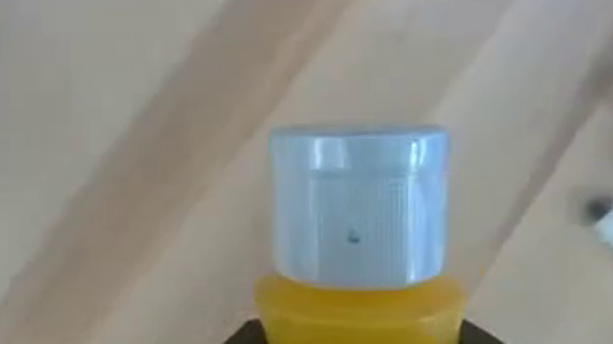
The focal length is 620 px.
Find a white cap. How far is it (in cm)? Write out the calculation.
Location: (357, 175)
Edges: (274, 207), (445, 207)
Size in the image = 445 - 274 = 171 px
Physical size ≈ 2.4 cm
Distance from the camera = focal length × physical size / size in the image = 620 × 2.4 / 171 = 8.7 cm
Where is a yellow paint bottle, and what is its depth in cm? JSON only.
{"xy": [361, 306], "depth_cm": 8.5}
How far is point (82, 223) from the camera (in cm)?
19.1
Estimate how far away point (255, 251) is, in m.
0.199
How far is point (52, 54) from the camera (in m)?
0.195
